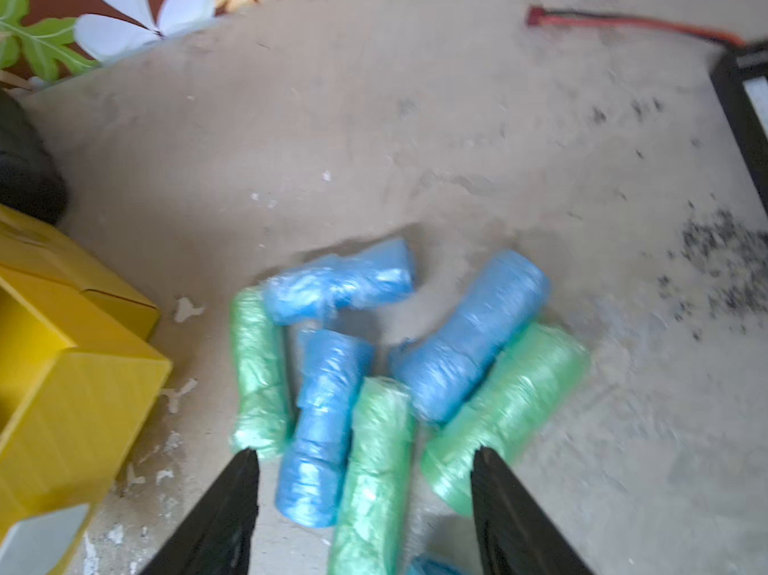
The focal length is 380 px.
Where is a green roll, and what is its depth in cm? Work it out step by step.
Location: (540, 365)
Endpoints: (438, 494), (567, 333)
Apparent size = sqrt((567 - 438)**2 + (494 - 333)**2) = 206 px
Actual size ~ 10.4 cm
Distance = focal length * actual size / apparent size = 380 * 10.4 / 206 = 19.2 cm
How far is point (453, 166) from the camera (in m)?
0.290
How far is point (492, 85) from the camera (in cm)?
30.0
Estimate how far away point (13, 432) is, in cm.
16.2
